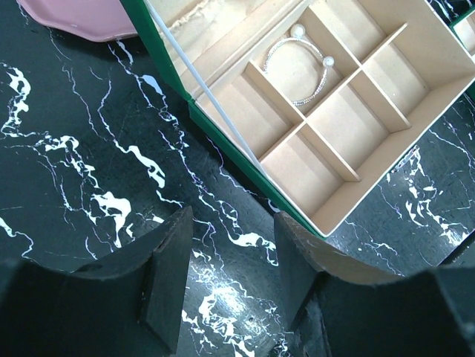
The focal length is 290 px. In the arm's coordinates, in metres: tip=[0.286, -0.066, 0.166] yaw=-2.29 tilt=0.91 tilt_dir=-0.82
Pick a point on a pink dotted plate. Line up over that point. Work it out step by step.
Pink dotted plate: pixel (94, 20)
Going straight down, the gripper lands at: (217, 205)
Error right in the picture ≈ -0.123 m
Error up in the picture ≈ 0.179 m
Picture right, in the arm's axes = (cos(yaw), sin(yaw)) = (cos(-2.29), sin(-2.29)) = (-0.659, -0.752)
Picture up, in the arm's axes = (-sin(yaw), cos(yaw)) = (0.752, -0.659)
Move = error right * picture right + error up * picture up = -0.123 * (-0.659, -0.752) + 0.179 * (0.752, -0.659) = (0.216, -0.025) m
Target = tip + move = (0.286, -0.066) + (0.216, -0.025) = (0.502, -0.091) m
Length of the move = sqrt(0.216^2 + (-0.025)^2) = 0.217 m
Lined up to begin with (within 0.02 m)? 0.217 >= 0.02, so no
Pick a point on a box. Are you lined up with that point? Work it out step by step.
Box: pixel (403, 68)
Going straight down, the gripper lands at: (217, 205)
Error right in the picture ≈ 0.208 m
Error up in the picture ≈ 0.156 m
Picture right, in the arm's axes = (cos(yaw), sin(yaw)) = (cos(-2.29), sin(-2.29)) = (-0.659, -0.752)
Picture up, in the arm's axes = (-sin(yaw), cos(yaw)) = (0.752, -0.659)
Move = error right * picture right + error up * picture up = 0.208 * (-0.659, -0.752) + 0.156 * (0.752, -0.659) = (-0.020, -0.259) m
Target = tip + move = (0.286, -0.066) + (-0.020, -0.259) = (0.266, -0.325) m
Length of the move = sqrt((-0.020)^2 + (-0.259)^2) = 0.260 m
Lined up (within 0.02 m)? 0.260 >= 0.02, so no
